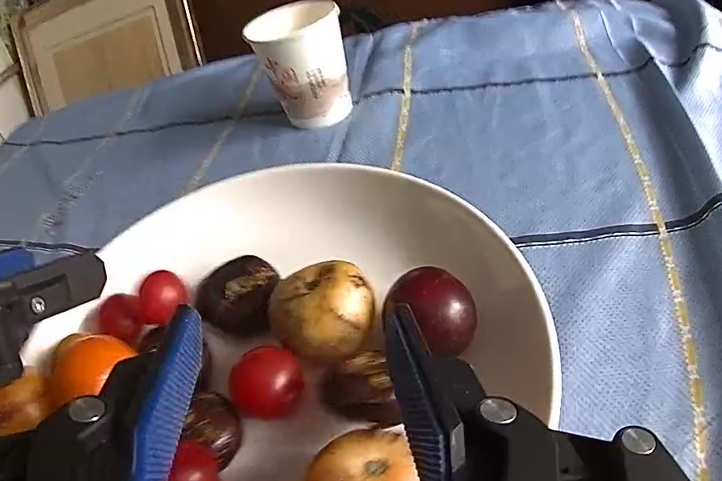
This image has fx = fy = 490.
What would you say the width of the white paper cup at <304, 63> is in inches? 2.4 inches
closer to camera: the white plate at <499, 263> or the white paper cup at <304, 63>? the white plate
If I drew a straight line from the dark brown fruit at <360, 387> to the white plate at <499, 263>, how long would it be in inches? 3.1 inches
